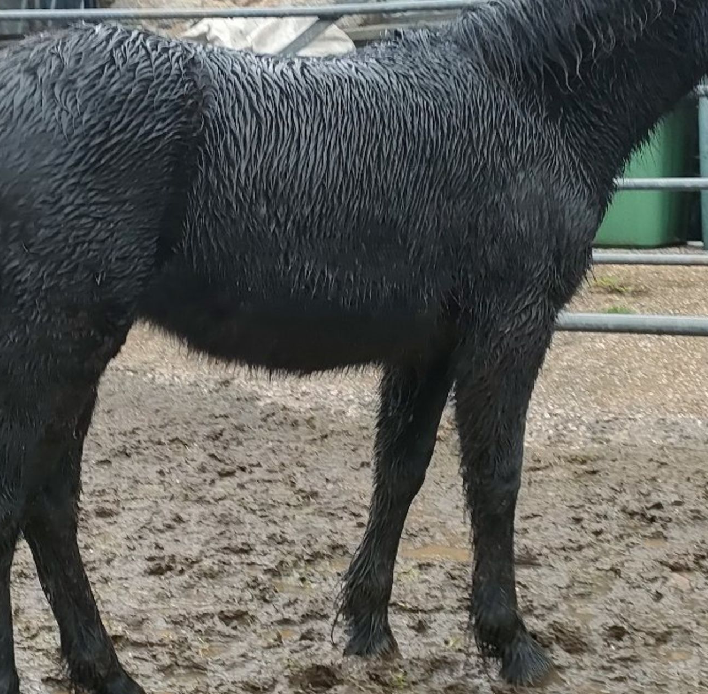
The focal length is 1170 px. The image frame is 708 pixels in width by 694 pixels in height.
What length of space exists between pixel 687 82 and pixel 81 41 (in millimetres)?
1416

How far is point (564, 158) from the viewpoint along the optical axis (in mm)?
2640

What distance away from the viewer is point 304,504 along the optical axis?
398 centimetres

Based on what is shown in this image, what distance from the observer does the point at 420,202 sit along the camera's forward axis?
2477 millimetres

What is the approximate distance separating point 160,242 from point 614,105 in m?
1.12

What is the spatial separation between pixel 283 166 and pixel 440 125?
1.25ft

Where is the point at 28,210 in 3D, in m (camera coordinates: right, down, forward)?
(-0.60, -0.25, 2.18)

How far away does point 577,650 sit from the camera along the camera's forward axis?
2891 millimetres

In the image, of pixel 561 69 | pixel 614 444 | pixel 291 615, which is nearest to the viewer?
pixel 561 69

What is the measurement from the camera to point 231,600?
3.18m

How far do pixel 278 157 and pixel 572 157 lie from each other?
0.72m

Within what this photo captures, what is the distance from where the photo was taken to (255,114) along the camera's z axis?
7.81 feet

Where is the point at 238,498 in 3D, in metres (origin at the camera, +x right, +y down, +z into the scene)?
(-0.39, 0.52, 4.03)

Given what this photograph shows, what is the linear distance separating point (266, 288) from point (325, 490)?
6.04 feet

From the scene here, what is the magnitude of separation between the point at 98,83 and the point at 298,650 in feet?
4.75

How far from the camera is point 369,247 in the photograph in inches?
96.3

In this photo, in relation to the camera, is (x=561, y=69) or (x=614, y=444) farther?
(x=614, y=444)

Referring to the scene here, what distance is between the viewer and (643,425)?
468cm

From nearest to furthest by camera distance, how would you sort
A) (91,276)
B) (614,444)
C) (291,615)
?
(91,276), (291,615), (614,444)

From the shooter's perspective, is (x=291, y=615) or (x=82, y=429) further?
(x=291, y=615)

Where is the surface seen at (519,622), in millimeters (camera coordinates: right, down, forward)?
(388, 647, 2753)

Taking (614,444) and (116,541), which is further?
(614,444)

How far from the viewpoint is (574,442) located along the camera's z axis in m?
4.58
